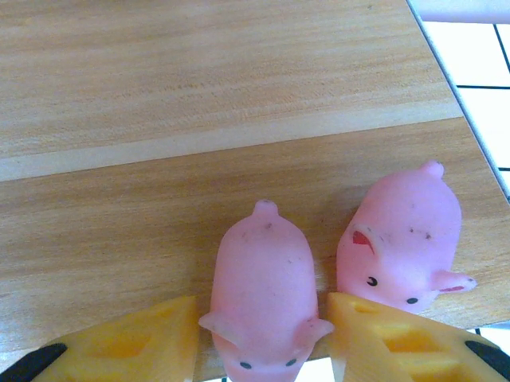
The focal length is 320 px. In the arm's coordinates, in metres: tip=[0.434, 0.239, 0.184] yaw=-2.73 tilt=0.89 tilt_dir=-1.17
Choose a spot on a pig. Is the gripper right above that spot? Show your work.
Pig: at (264, 324)
Where the gripper would land: (261, 310)
Error right in the image ≈ 0.000 m
Error up in the image ≈ -0.004 m
Image right, in the arm's axes = (cos(yaw), sin(yaw)) = (cos(-2.73), sin(-2.73)) = (-0.916, -0.400)
Image up, in the arm's axes = (-sin(yaw), cos(yaw)) = (0.400, -0.916)
Move = error right · image right + error up · image up = 0.000 · (-0.916, -0.400) + (-0.004) · (0.400, -0.916) = (-0.002, 0.004) m
New position = tip + move = (0.434, 0.239) + (-0.002, 0.004) = (0.432, 0.243) m
Length of the move = √((-0.002)² + 0.004²) = 0.004 m
Lined up (within 0.02 m)? 0.004 < 0.02, so yes
